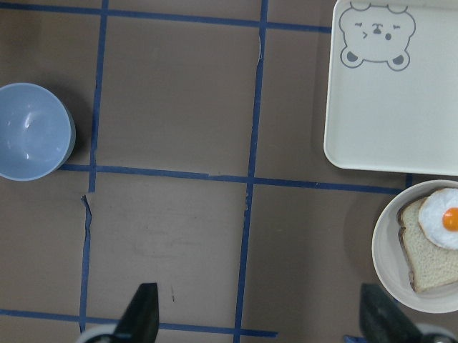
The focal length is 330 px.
Sideways move to line up with the plate at column 391, row 268, please. Answer: right by 0.229m
Need to know: does aligning with the bread at column 433, row 264 require a leftward move of the jaws? Answer: no
Report the distance the bread at column 433, row 264 lies ahead of the fingertips along the gripper's heading. Answer: 0.320m
